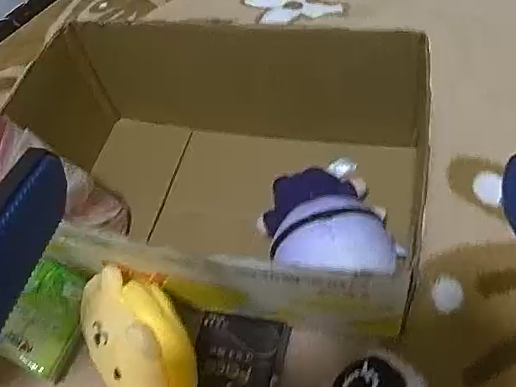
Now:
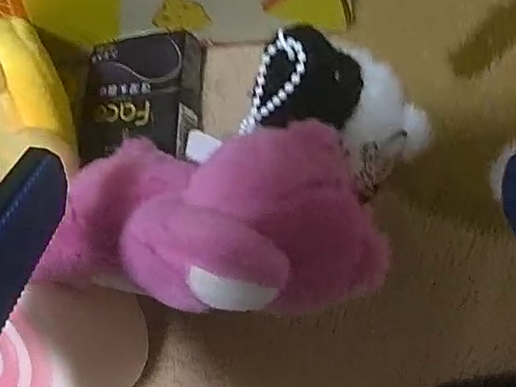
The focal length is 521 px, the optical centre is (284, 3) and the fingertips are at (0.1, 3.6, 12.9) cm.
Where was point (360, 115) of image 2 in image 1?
out of view
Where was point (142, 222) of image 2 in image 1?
out of view
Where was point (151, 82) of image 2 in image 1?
[253, 354]
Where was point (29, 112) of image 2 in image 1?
[176, 380]
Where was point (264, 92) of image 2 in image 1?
out of view
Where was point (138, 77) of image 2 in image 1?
[243, 347]
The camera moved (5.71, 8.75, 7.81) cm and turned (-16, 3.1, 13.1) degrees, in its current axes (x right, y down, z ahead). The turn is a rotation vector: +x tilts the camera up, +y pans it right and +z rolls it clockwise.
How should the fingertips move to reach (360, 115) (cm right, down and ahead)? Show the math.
Match in image 1: out of view, so can't triangulate
Depth ≈ 16.2 cm
Right of the camera = (x - centre x) · depth / focal length = (360 - 284) · 16.2 / 521 = 2.4 cm
Down from the camera = (y - centre y) · depth / focal length = (115 - 3) · 16.2 / 521 = 3.5 cm
From the fingertips = (right, down, depth) - fingertips = (2.4, 3.5, 16.2) - (0.1, 3.6, 12.9) = (2.3, -0.1, 3.3) cm
Would the fingertips close on that exact spot? no
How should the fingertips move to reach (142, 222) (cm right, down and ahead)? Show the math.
Match in image 1: out of view, so can't triangulate
Depth ≈ 11.5 cm
Right of the camera ≈ -3.4 cm
Down from the camera ≈ 5.3 cm
From the fingertips = (right, down, depth) - fingertips = (-3.4, 5.3, 11.5) - (0.1, 3.6, 12.9) = (-3.5, 1.7, -1.4) cm
Would the fingertips close on that exact spot? maybe
